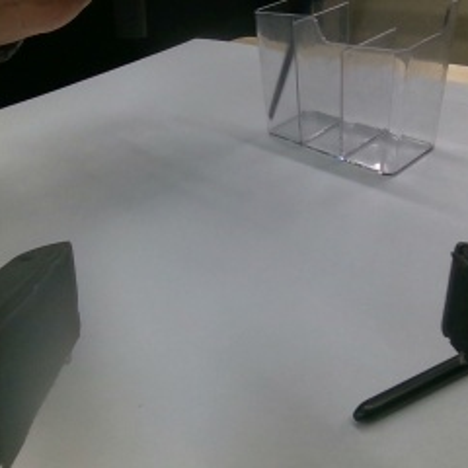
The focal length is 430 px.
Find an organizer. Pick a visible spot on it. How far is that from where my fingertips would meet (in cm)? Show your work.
Where the fingertips would meet: at (257, 257), depth ≈ 11.2 cm
Organizer: at (353, 67), depth ≈ 26.7 cm
Forward = object depth - fingertip depth = 26.7 - 11.2 = 15.5 cm
Right of the fingertips ≈ 7.4 cm
Down from the fingertips ≈ -11.1 cm
Total distance = √(forward² + right² + down²) = √(15.5² + 7.4² + (-11.1)²) = 20.5 cm
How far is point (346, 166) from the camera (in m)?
0.311
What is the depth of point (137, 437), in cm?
17.3
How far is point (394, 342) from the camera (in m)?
0.189
